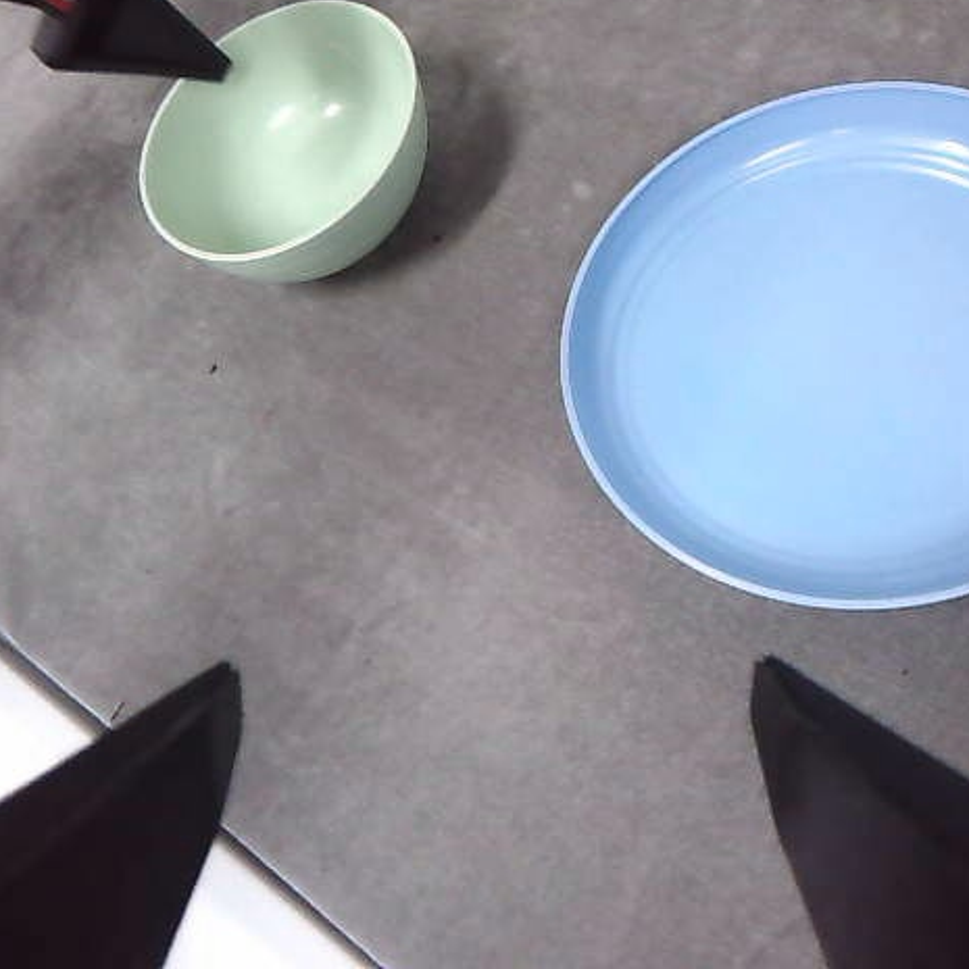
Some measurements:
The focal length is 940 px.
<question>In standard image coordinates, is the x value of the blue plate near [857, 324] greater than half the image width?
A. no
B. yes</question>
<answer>B.</answer>
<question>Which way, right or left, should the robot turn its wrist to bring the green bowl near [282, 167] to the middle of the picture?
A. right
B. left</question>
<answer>B.</answer>
